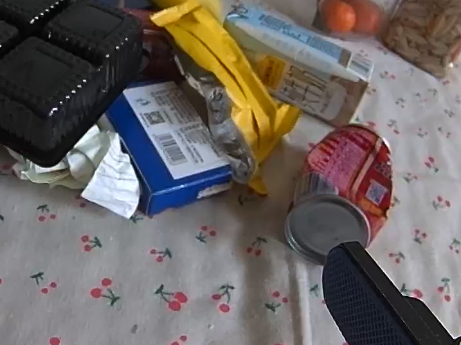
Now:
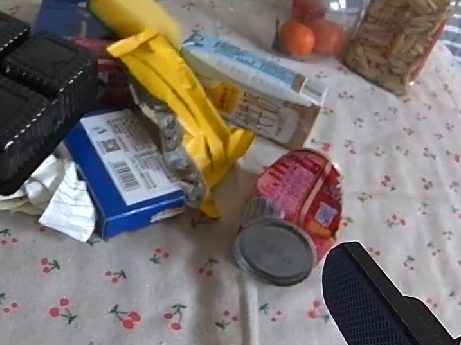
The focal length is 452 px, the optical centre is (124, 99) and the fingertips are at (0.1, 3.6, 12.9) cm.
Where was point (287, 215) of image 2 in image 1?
[340, 191]
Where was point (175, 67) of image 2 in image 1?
[220, 39]
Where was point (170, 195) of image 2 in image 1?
[217, 170]
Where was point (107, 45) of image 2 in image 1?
[149, 15]
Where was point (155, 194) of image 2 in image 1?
[202, 168]
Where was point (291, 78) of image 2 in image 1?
[338, 53]
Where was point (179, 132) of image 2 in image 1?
[227, 104]
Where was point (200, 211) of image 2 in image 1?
[248, 187]
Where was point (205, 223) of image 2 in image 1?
[252, 200]
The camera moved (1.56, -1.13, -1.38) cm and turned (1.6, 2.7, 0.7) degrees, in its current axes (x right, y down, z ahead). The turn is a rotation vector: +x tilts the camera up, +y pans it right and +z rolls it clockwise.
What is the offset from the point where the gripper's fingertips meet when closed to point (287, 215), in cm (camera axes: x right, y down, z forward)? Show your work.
Match in image 1: (340, 191)
Lens distortion: too large to triangulate
Depth ≈ 25.2 cm
Right of the camera ≈ 9.8 cm
Down from the camera ≈ 6.9 cm
Offset = (right, down, depth) − fingertips = (9.8, 6.9, 25.2) − (0.1, 3.6, 12.9) = (9.7, 3.3, 12.3) cm
Between the fingers? no
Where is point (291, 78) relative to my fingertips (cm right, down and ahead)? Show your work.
Match in image 1: (338, 53)
Lens distortion: too large to triangulate
Depth ≈ 33.5 cm
Right of the camera ≈ 13.0 cm
Down from the camera ≈ -1.6 cm
Offset = (right, down, depth) − fingertips = (13.0, -1.6, 33.5) − (0.1, 3.6, 12.9) = (12.9, -5.2, 20.6) cm
Between the fingers? no
